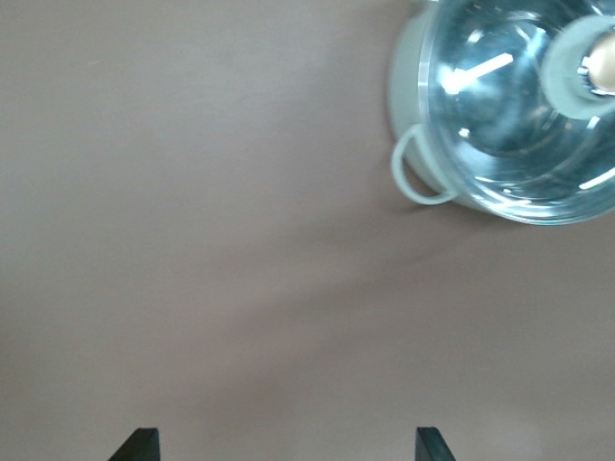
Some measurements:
Pointing the fingers straight at the lid seen at <544, 94> calls for a shift of 18.9 centimeters to the right and 18.6 centimeters up.
